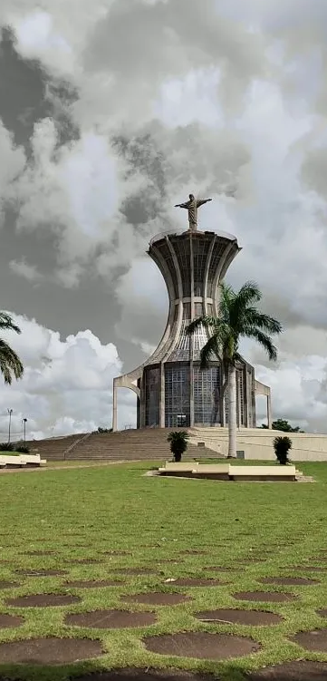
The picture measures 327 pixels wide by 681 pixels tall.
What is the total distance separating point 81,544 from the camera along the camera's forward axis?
774 centimetres

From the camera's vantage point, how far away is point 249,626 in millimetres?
4193

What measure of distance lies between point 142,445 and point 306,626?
1752 inches

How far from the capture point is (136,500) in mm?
14256

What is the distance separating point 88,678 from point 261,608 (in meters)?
1.81

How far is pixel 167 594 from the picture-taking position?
5124 mm

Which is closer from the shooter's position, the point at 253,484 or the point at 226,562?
the point at 226,562

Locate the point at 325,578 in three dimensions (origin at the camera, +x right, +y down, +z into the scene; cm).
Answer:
(144, 210, 586)

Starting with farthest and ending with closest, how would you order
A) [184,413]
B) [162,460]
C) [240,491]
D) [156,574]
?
[184,413]
[162,460]
[240,491]
[156,574]

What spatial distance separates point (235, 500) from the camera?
14.7 meters

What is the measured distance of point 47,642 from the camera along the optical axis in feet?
12.5

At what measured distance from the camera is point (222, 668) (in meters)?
3.37

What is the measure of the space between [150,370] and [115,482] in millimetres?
51705

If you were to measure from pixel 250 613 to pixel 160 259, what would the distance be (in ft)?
229

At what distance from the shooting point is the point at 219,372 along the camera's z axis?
69.3 metres

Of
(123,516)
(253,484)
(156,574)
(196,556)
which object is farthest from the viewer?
(253,484)

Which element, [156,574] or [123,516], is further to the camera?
[123,516]

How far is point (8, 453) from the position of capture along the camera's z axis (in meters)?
40.3

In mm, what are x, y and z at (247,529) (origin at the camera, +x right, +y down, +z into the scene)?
(1202, 2687, 9426)

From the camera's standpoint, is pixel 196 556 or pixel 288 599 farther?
pixel 196 556

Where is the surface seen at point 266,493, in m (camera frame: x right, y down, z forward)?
(2.65, 3.93, 16.94)

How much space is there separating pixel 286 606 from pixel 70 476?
1965 cm

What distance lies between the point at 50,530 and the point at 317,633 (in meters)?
5.54
